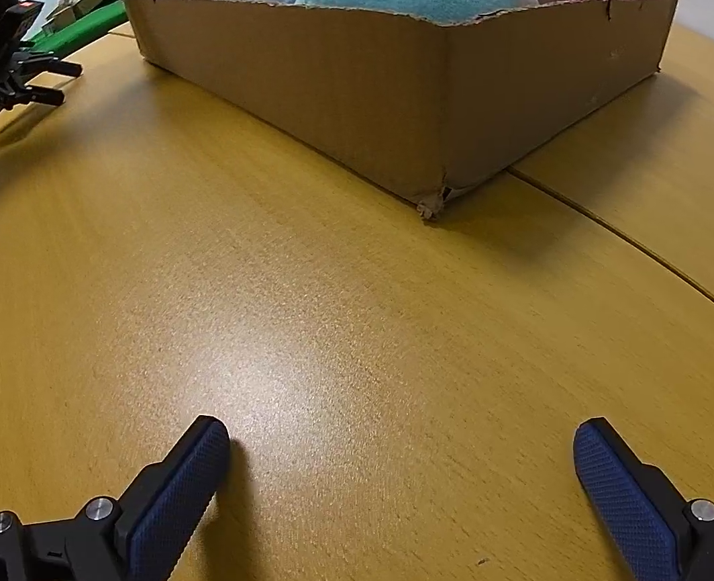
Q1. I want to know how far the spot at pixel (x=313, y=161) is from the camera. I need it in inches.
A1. Close to 8.0 in.

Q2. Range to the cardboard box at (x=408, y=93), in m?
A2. It's about 0.128 m away.

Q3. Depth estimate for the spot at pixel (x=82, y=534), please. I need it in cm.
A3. I'd estimate 5.8 cm.

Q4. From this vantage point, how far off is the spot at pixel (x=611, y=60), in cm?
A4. Roughly 18.9 cm from the viewpoint.

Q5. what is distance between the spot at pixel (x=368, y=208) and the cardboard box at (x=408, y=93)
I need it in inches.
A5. Somewhere around 2.4 in.

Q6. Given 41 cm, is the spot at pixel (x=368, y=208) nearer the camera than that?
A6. Yes

